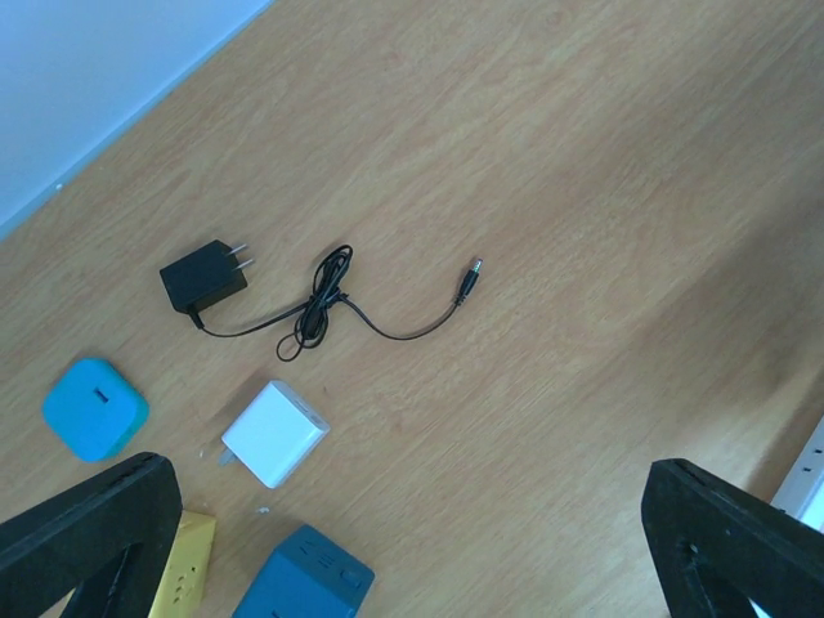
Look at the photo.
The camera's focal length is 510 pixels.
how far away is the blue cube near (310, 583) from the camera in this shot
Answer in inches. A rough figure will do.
roughly 11 inches
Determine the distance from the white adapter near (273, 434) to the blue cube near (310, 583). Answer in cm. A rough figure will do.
roughly 9 centimetres
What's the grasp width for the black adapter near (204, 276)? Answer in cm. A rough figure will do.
roughly 4 centimetres
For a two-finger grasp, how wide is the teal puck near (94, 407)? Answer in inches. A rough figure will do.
roughly 3 inches
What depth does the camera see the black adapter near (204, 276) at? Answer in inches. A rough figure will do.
roughly 14 inches
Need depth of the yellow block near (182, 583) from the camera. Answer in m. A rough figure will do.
roughly 0.31 metres
